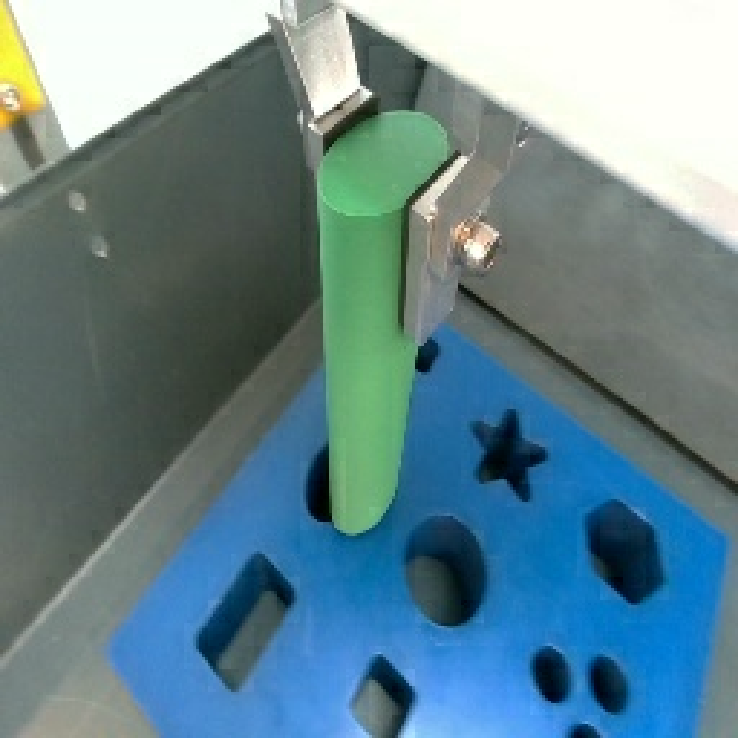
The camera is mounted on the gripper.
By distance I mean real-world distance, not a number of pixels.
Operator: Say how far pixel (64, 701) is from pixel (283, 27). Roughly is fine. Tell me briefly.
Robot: 268 millimetres
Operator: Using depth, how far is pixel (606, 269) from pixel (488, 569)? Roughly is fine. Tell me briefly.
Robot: Just about 205 millimetres.
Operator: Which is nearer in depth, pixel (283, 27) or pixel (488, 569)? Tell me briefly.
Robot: Going with pixel (283, 27).
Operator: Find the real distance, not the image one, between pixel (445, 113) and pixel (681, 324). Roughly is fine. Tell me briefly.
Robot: Just about 214 millimetres.
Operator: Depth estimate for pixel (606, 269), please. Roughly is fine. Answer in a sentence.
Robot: That's 331 millimetres.
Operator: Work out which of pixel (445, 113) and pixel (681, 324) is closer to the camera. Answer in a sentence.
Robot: It's pixel (681, 324).
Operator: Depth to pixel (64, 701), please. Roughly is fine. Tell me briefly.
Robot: 234 millimetres from the camera.
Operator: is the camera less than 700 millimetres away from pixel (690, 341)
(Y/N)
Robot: Y
